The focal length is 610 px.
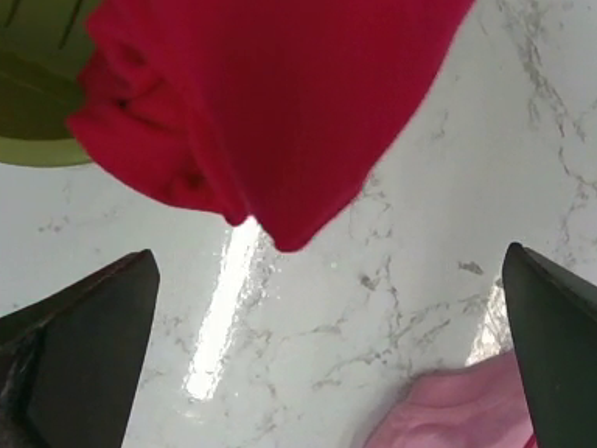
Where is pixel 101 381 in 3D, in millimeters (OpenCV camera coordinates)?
(-37, 30, 119)

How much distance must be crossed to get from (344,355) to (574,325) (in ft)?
0.904

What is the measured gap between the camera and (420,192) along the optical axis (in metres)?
0.353

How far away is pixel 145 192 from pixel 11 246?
222 millimetres

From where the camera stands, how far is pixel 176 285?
1.232 feet

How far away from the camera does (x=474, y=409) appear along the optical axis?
0.354 meters

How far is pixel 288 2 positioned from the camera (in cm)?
15.9

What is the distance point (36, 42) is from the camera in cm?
33.3

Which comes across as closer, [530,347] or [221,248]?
[530,347]

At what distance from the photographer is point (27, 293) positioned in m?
0.385

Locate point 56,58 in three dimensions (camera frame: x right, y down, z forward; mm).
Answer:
(-131, -90, 334)

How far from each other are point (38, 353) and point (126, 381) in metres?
0.042

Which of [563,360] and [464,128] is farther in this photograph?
[464,128]

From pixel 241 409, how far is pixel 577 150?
10.01 inches

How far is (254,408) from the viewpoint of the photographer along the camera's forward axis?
1.257ft

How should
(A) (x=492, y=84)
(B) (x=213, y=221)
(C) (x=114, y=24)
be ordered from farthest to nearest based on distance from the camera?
(B) (x=213, y=221) > (A) (x=492, y=84) > (C) (x=114, y=24)

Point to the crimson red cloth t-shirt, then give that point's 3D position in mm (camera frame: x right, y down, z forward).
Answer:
[279,16], at (-5, -55, 160)

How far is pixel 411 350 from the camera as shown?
36.8cm
